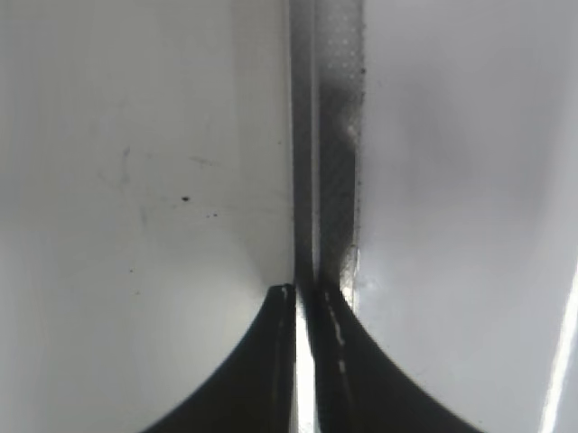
### Need depth of the grey frame strip located at (327, 136) from the camera. I need it in m. Reply in plain English.
0.107 m from the camera.

### Give me the depth of the spot at pixel (146, 337). I need it in m. Reply in plain English.
I'd say 0.133 m.

### Give me the depth of the spot at pixel (429, 304). I need it in m. Reply in plain English.
0.123 m.

### Compute the norm of the vector from the grey frame strip located at (327, 136) to the spot at pixel (175, 384). I need it in m. Reply in plain English.
Around 0.091 m, point to point.

### What's nearer the camera in this picture, the spot at pixel (186, 418) or the spot at pixel (436, 315)? Reply in plain English.
The spot at pixel (186, 418) is closer to the camera.

### i need the depth for the spot at pixel (481, 404)
I need it in m. Reply in plain English.
Looks like 0.137 m.

